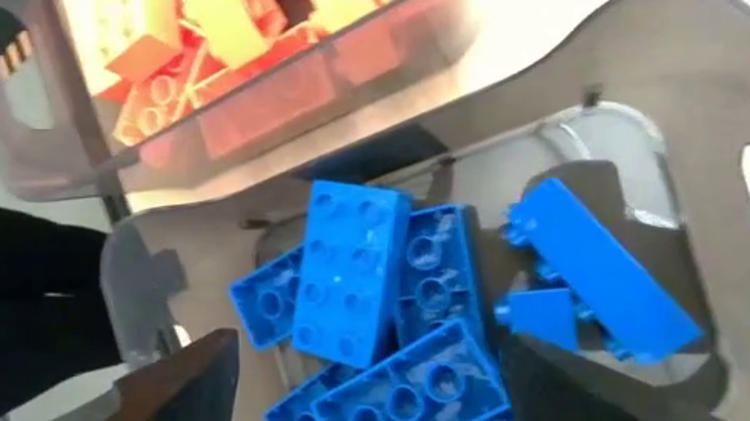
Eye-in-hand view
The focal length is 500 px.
Which way should the bright blue studded plastic brick near (650, 326) slide to get closer to the centre of the photo, right or left?
left
If the robot was trying to centre the bright blue studded plastic brick near (650, 326), did its aim overshoot to the right?
no
